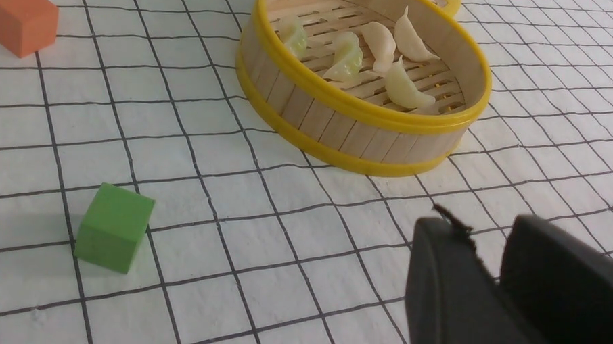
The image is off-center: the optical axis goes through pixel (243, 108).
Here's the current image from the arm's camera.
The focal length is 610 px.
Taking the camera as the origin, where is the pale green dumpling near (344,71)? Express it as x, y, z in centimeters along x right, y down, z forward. [9.2, -3.5, 56.7]
